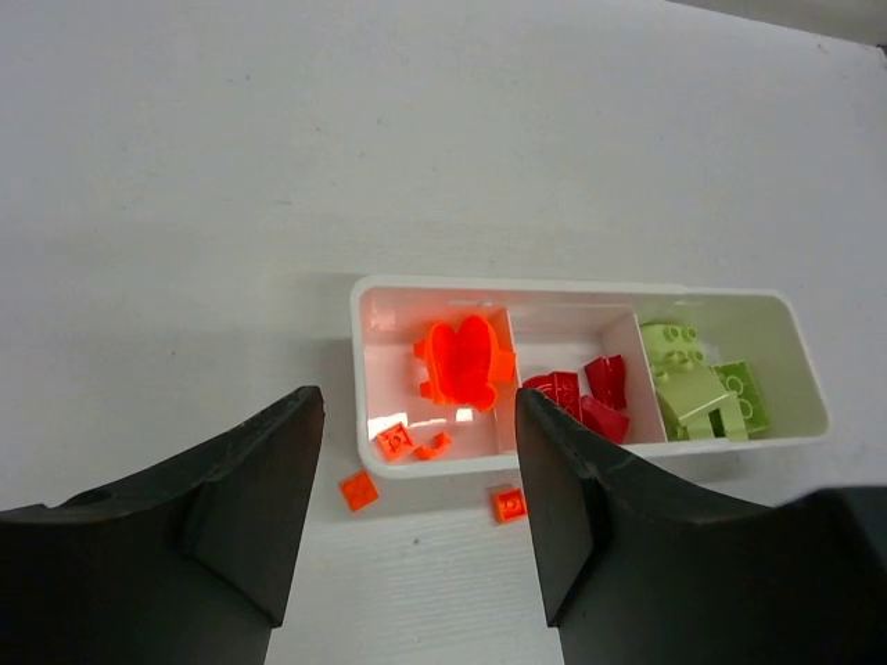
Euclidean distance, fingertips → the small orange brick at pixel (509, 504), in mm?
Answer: Looks like 173 mm.
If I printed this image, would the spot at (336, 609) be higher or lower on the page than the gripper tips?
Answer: In the image, the spot at (336, 609) appears lower than the gripper tips.
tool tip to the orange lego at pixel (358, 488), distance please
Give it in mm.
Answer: The fingertips are 153 mm from the orange lego at pixel (358, 488).
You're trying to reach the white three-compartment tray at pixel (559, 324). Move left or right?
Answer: Right, as far as I can tell.
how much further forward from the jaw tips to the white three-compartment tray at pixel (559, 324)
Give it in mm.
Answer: Something like 134 mm.
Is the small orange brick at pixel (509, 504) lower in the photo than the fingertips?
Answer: Yes.
